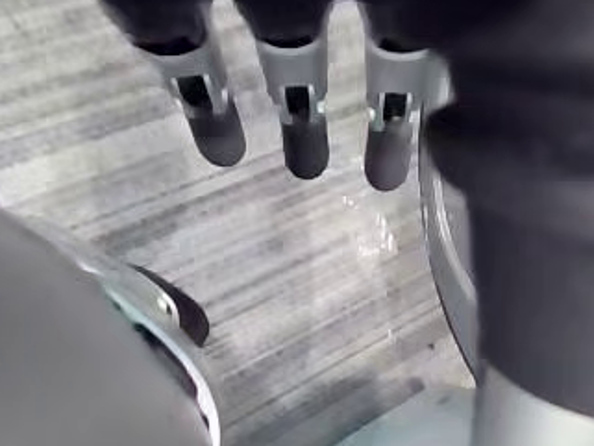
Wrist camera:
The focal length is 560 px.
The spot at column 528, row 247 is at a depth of 71 mm.
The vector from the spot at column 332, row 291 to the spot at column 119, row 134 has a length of 280 mm.
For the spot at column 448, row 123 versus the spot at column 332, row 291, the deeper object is the spot at column 332, row 291.
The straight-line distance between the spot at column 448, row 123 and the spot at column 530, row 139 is 11 mm.
